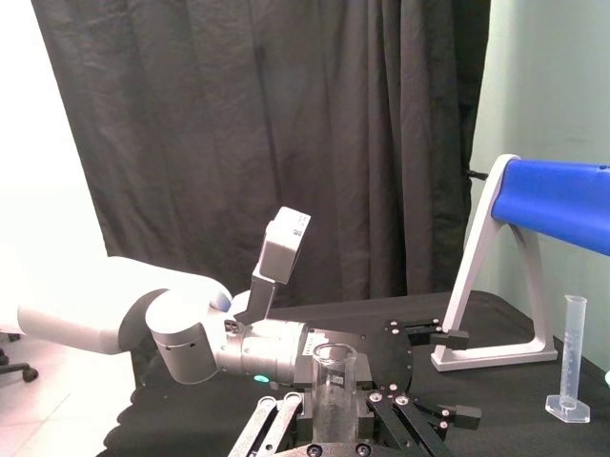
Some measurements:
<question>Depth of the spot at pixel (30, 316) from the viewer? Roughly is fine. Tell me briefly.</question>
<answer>About 37 centimetres.</answer>
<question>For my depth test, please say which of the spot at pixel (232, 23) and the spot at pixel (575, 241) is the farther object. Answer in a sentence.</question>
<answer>That's the spot at pixel (232, 23).</answer>
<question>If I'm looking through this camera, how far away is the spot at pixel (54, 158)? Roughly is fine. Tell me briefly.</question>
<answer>152 centimetres.</answer>
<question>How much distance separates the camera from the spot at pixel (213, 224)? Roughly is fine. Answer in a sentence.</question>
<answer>I'd say 123 centimetres.</answer>
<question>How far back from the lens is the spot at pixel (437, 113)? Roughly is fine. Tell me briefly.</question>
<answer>Maybe 80 centimetres.</answer>
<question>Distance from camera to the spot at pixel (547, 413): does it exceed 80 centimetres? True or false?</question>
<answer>False</answer>
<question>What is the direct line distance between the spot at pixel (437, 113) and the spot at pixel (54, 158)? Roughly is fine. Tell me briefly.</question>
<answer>Estimated: 149 centimetres.</answer>
